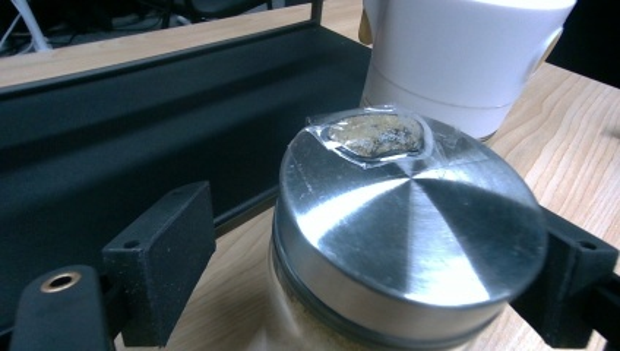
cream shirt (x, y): Not in this picture.
nearer of the point at (76,116) and the point at (208,281): point at (208,281)
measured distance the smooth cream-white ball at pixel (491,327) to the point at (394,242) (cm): No smooth cream-white ball in view.
estimated depth of the metal-lidded jar at pixel (410,242) (cm): 6.1
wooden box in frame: No.
